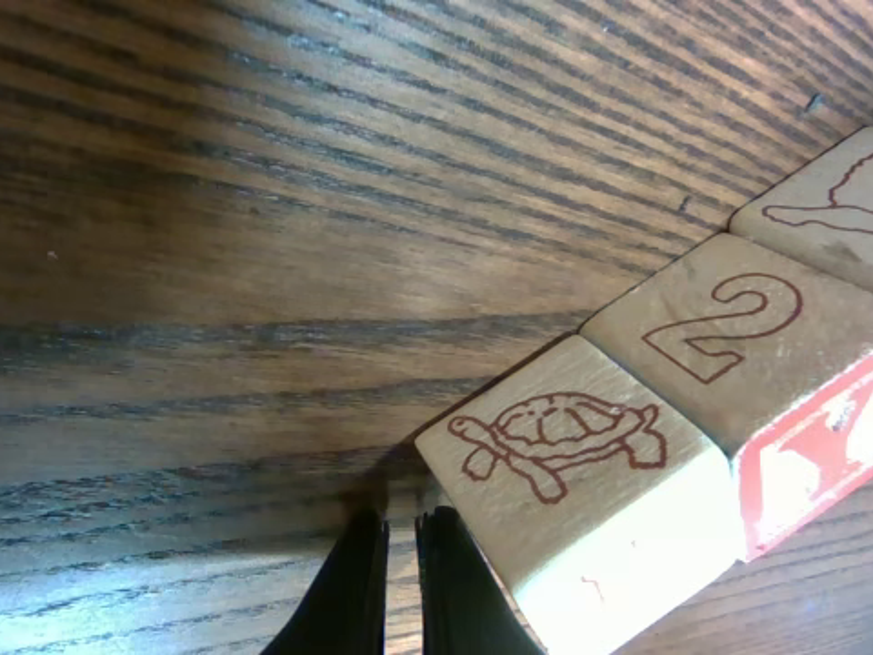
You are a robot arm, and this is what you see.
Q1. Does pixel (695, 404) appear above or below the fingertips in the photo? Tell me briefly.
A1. Pixel (695, 404) appears above the fingertips in the photo.

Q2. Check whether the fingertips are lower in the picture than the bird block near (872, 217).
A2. Yep.

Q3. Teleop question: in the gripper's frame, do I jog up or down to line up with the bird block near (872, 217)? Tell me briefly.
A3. You'd move up.

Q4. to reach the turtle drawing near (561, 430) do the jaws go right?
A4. yep

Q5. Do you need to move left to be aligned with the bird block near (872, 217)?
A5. nope

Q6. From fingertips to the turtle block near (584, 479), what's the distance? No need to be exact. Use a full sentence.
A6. The distance separating the turtle block near (584, 479) from the fingertips is 3 centimeters.

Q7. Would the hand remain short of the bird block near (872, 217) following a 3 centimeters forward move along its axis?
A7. nope

